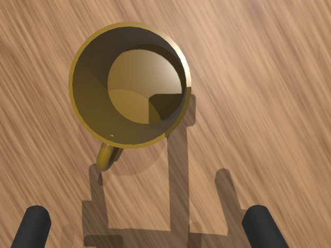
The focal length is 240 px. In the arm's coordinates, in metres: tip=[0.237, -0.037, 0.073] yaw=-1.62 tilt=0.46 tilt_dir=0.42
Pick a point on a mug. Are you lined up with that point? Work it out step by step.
Mug: pixel (128, 87)
Spot straight below the gripper: (165, 150)
Offset right in the image ≈ -0.038 m
Offset up in the image ≈ 0.064 m
Image right, in the arm's axes = (cos(yaw), sin(yaw)) = (cos(-1.62), sin(-1.62)) = (-0.049, -0.999)
Image up, in the arm's axes = (-sin(yaw), cos(yaw)) = (0.999, -0.049)
Move = offset right × image right + offset up × image up = -0.038 × (-0.049, -0.999) + 0.064 × (0.999, -0.049) = (0.066, 0.035) m
Target = tip + move = (0.237, -0.037) + (0.066, 0.035) = (0.303, -0.002) m
Distance to move = √(0.066² + 0.035²) = 0.075 m
Lined up (within 0.02 m)? 0.075 ≥ 0.02, so no
